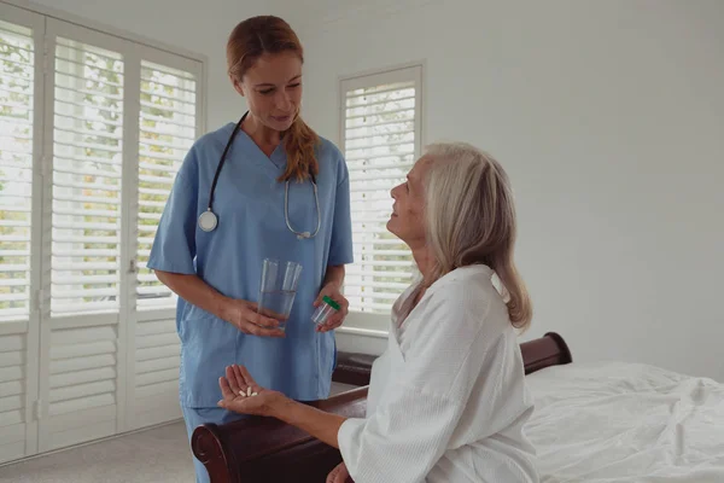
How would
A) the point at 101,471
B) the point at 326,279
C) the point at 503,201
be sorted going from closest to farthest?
the point at 503,201 < the point at 326,279 < the point at 101,471

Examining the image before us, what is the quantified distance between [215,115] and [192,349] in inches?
120

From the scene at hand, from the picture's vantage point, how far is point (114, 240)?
3.57 m

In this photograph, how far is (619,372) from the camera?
2434mm

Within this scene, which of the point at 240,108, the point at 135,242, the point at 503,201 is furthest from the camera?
the point at 240,108

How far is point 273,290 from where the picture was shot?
1.29 meters

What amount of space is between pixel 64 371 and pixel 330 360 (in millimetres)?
2429

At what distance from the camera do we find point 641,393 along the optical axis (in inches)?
86.8

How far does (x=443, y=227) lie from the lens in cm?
115

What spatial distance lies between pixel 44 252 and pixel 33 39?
1.08 m

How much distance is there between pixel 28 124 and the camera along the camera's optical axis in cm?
323

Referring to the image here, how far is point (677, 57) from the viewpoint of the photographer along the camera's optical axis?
3129 millimetres

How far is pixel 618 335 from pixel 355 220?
5.90 ft

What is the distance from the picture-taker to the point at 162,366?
3877 millimetres

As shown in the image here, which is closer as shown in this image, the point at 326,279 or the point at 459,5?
the point at 326,279

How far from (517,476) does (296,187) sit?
757mm

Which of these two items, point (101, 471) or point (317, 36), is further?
point (317, 36)

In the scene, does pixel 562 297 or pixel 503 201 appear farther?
pixel 562 297

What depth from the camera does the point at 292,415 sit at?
113cm

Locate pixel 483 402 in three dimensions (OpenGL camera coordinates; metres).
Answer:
(0.19, -0.25, -1.01)

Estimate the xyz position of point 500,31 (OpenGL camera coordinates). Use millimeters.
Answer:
(791, 1199, -3684)

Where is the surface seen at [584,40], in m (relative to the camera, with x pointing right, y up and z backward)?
(1.17, 1.06, -3.39)

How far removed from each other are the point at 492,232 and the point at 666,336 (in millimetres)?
2420
